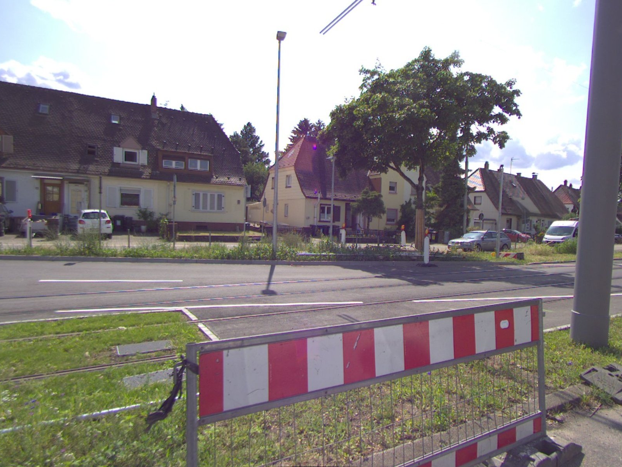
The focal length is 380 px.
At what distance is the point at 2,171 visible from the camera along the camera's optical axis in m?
23.1

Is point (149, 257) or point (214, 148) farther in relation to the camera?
point (214, 148)

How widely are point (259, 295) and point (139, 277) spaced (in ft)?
11.2

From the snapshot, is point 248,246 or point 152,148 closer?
point 248,246

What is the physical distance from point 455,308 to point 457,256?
10.6 m

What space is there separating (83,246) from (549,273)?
1690 cm

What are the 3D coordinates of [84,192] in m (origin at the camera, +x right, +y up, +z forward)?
(-14.70, 2.59, 25.08)

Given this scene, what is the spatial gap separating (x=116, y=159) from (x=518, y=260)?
83.4ft

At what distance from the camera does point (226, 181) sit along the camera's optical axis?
29.0 meters

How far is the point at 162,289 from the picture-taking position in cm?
846

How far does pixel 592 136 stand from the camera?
16.3 feet

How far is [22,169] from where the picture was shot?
77.2 ft

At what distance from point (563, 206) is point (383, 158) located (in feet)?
180

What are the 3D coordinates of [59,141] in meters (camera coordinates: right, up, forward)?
(-16.60, 5.83, 25.53)

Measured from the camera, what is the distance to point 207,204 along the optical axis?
2872cm

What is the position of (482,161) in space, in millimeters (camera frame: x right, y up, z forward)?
(24073, 9675, 53381)

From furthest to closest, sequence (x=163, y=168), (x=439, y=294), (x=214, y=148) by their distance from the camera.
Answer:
(x=214, y=148) > (x=163, y=168) > (x=439, y=294)

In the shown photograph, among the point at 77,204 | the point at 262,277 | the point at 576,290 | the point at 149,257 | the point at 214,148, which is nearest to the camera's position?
the point at 576,290

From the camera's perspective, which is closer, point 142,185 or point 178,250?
point 178,250

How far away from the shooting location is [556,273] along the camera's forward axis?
13861mm

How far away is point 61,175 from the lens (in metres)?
23.4

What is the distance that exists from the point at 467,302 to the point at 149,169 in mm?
24435

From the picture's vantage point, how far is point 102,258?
13.3m
